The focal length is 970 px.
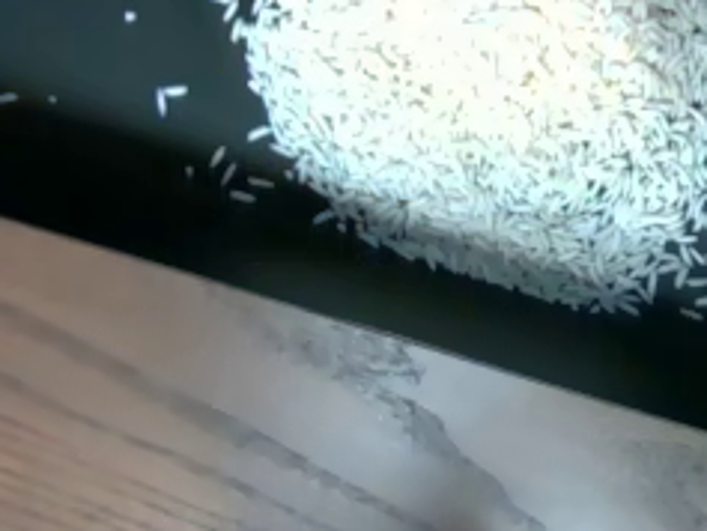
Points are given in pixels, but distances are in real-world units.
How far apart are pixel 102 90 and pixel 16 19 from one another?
0.090 feet

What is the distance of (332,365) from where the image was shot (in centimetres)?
27.8

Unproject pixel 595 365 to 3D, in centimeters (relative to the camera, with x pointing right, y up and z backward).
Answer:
(6.0, -2.5, -23.6)

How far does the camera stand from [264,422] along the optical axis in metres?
0.287

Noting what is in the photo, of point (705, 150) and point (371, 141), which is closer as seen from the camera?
point (705, 150)

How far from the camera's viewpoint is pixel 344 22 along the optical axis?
9.82 inches

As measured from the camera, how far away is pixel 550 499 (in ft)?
0.884

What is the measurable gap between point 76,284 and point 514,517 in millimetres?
137

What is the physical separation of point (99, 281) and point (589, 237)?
13.5 centimetres

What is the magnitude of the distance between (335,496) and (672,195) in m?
0.129

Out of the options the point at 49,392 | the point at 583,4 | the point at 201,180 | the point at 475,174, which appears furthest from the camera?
the point at 49,392

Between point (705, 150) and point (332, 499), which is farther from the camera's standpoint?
point (332, 499)

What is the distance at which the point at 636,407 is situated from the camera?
0.217 metres

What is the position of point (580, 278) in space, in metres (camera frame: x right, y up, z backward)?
(0.059, -0.003, -0.249)

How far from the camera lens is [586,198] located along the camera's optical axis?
0.799ft

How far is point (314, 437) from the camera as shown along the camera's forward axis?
28.4 centimetres

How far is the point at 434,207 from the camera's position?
9.99 inches

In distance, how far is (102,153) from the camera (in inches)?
10.89

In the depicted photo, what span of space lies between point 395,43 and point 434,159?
0.099ft

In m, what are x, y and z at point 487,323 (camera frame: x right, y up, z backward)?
(0.034, -0.015, -0.245)

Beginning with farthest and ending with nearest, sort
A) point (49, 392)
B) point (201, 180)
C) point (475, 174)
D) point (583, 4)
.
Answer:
point (49, 392)
point (201, 180)
point (475, 174)
point (583, 4)

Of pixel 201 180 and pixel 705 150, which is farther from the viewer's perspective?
pixel 201 180

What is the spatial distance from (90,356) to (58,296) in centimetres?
1.9
